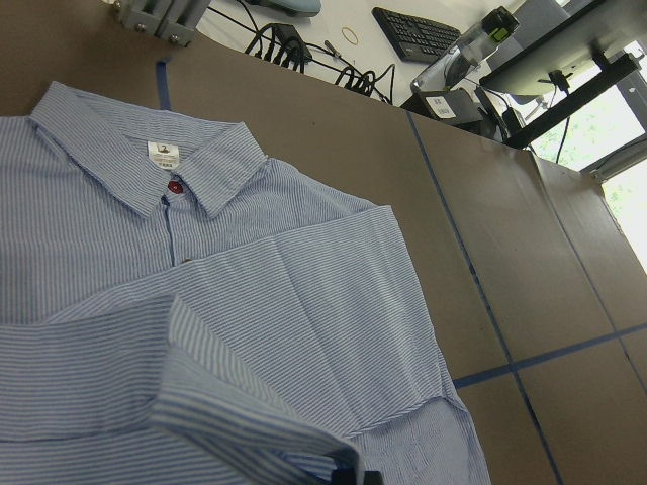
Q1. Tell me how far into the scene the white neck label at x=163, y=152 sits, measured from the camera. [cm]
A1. 39.0 centimetres

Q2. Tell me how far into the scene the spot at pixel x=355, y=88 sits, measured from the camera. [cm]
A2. 76.5 centimetres

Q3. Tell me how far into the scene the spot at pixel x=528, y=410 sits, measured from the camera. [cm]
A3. 55.7 centimetres

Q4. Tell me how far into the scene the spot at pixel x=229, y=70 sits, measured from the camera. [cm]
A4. 49.6 centimetres

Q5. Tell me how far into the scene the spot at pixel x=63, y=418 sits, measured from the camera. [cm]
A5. 24.1 centimetres

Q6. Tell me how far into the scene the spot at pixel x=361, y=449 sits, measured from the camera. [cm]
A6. 37.5 centimetres

